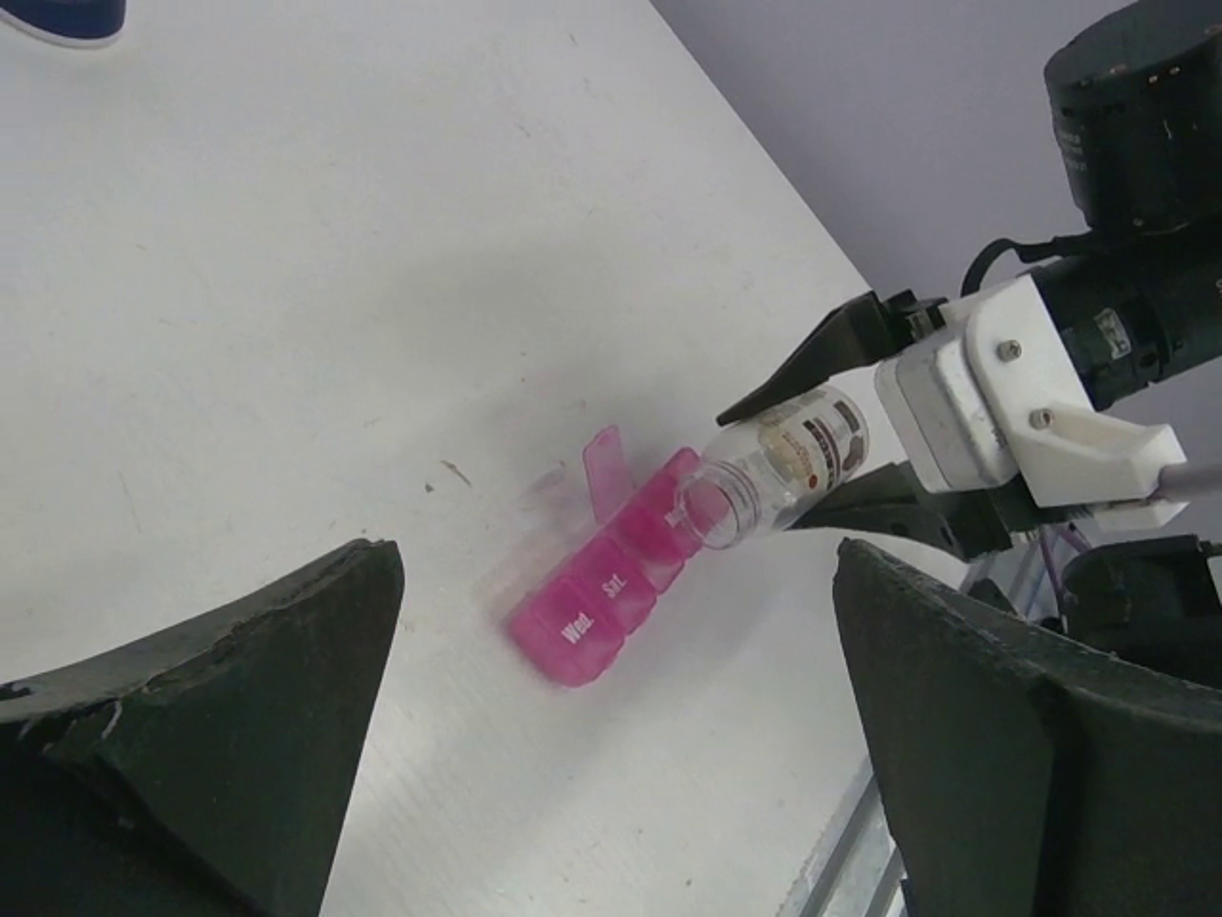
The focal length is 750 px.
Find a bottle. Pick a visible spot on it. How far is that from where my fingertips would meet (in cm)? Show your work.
Where the fingertips would meet: pixel (612, 557), depth ≈ 14.9 cm
Bottle: pixel (770, 467), depth ≈ 31.3 cm
Ahead = object depth - fingertip depth = 31.3 - 14.9 = 16.4 cm
Right of the fingertips ≈ 6.6 cm
Down from the fingertips ≈ -1.8 cm
Distance = √(ahead² + right² + down²) = √(16.4² + 6.6² + (-1.8)²) = 17.8 cm
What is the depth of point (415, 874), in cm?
24.2
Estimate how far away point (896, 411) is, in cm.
20.9
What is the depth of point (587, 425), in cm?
38.3
